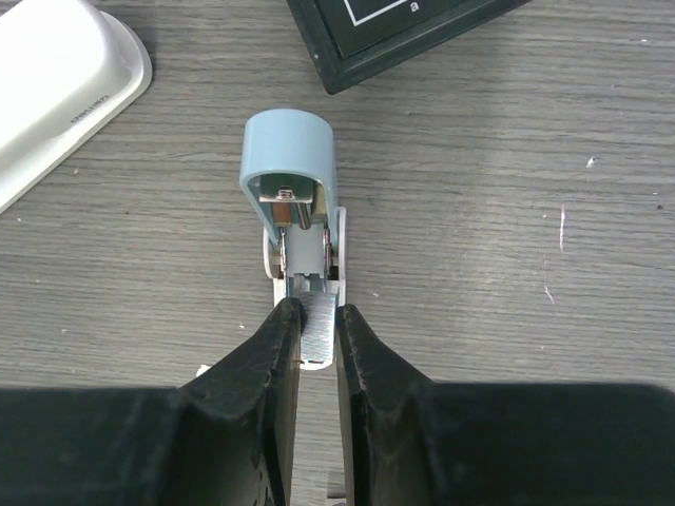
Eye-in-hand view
[INFO] jaw tips to the stapler at 4,108 forward along the approach axis: 35 millimeters
[INFO] the stapler at 4,108 lateral displacement relative to the gripper: 90 millimeters left
